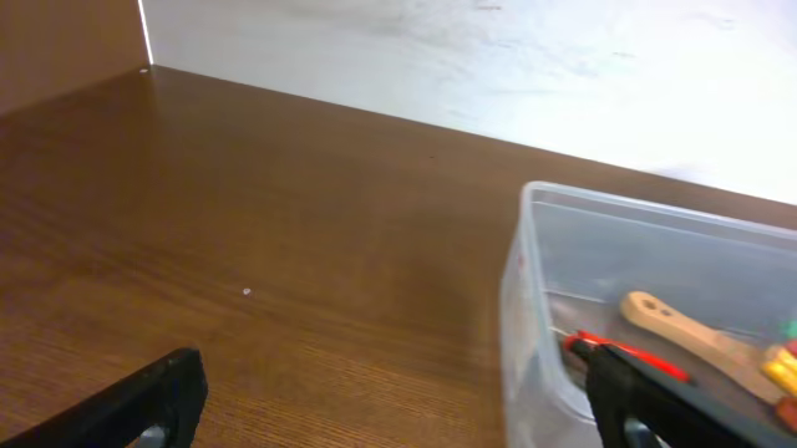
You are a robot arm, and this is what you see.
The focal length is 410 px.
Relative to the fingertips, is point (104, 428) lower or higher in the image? In the image, point (104, 428) appears lower than the fingertips.
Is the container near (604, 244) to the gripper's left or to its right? The container near (604, 244)? right.
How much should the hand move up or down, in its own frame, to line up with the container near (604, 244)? You'd move 8.3 centimeters down.
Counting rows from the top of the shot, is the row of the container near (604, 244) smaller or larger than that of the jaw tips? The row number is smaller for the container near (604, 244).
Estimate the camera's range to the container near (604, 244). That's 32.0 centimeters.
